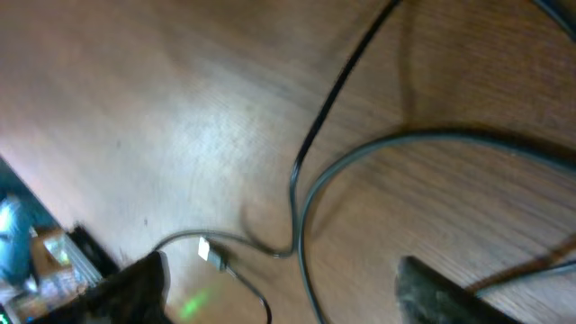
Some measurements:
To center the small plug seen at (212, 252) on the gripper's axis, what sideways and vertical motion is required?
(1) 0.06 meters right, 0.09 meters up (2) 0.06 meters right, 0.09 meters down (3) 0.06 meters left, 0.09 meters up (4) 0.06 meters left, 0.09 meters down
(4)
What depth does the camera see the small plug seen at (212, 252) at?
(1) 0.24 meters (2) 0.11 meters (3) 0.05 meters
(1)
